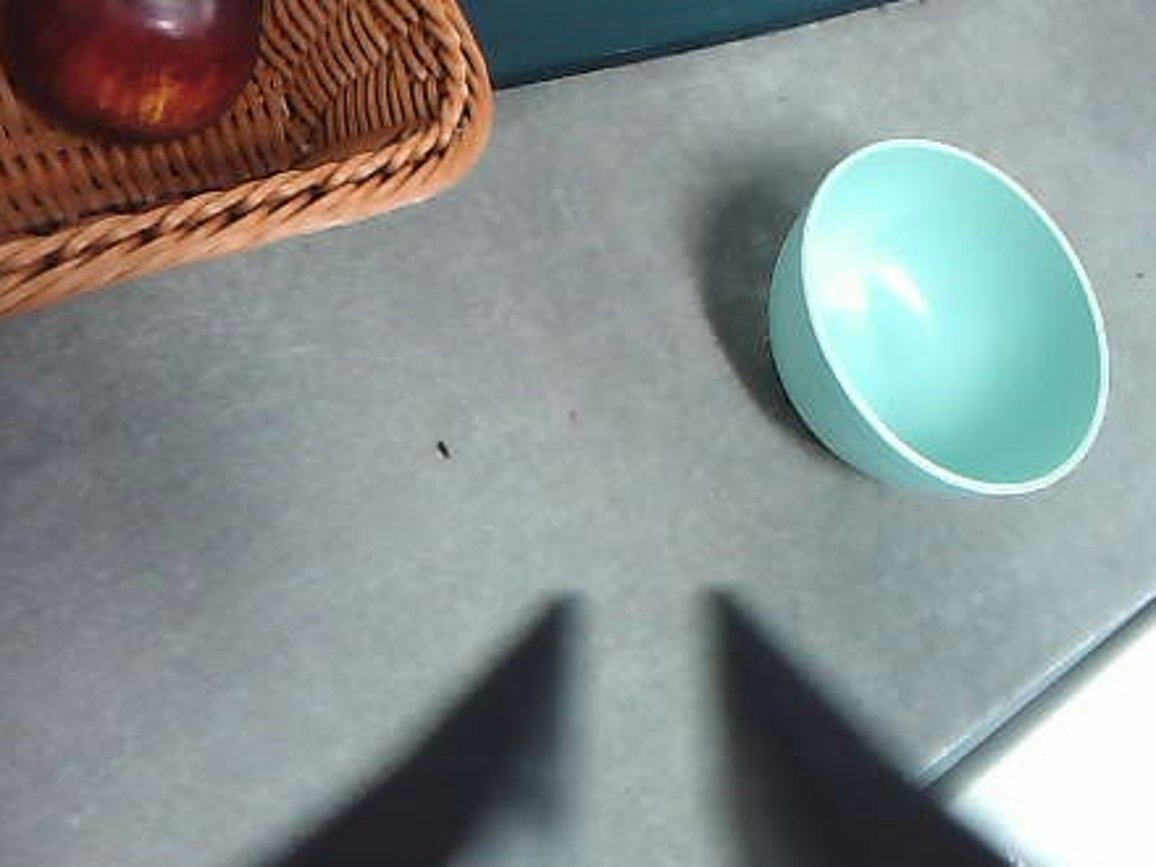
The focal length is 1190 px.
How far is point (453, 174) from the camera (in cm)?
30.5
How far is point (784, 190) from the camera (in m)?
0.439
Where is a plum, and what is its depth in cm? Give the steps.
Location: (140, 1)
Edge pixels: (3, 6), (261, 6)
Apparent span = 261 - 3 = 258 px
Actual span ≈ 6.0 cm
Depth = focal length × actual span / apparent span = 1190 × 6.0 / 258 = 27.7 cm
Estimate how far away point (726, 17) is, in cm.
45.0
